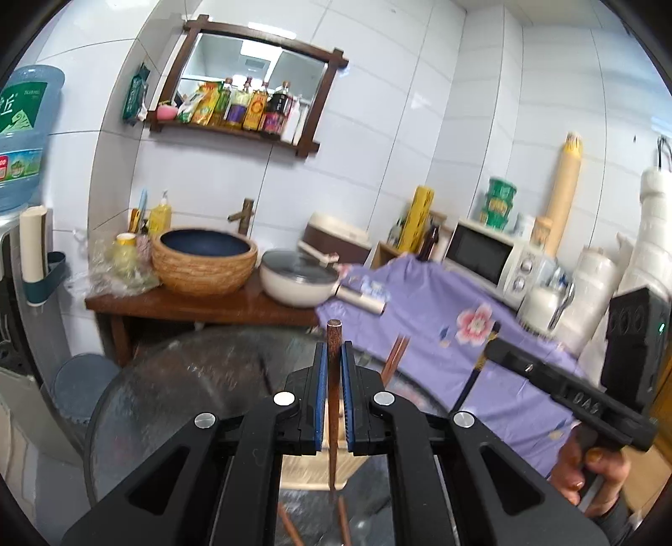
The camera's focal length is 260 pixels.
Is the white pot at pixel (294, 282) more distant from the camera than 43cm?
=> Yes
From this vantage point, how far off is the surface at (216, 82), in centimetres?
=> The camera is 68.9cm from the surface at (216, 82).
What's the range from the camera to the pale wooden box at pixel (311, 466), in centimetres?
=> Around 27.5cm.
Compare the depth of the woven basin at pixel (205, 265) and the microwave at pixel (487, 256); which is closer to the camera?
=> The woven basin.
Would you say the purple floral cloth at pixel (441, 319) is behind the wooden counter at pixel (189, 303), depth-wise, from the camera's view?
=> Yes
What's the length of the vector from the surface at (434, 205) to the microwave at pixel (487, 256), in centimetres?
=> The distance is about 50.3cm.
